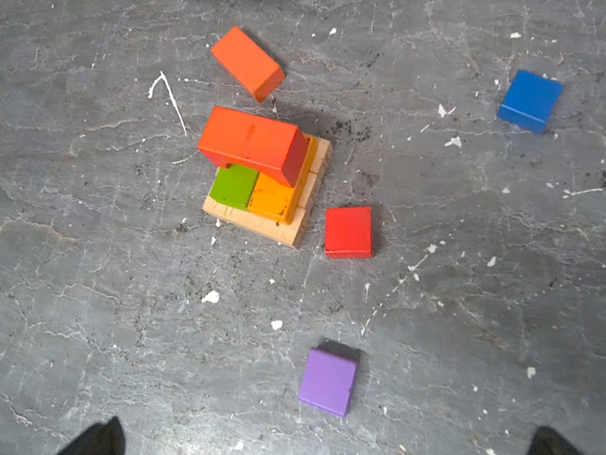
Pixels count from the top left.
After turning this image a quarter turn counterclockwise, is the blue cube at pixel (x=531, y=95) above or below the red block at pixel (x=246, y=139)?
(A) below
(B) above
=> B
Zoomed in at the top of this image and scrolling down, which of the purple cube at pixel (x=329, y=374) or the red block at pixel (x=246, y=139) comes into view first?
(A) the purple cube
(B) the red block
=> B
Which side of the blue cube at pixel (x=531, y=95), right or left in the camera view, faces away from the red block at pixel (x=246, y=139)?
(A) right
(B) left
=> A
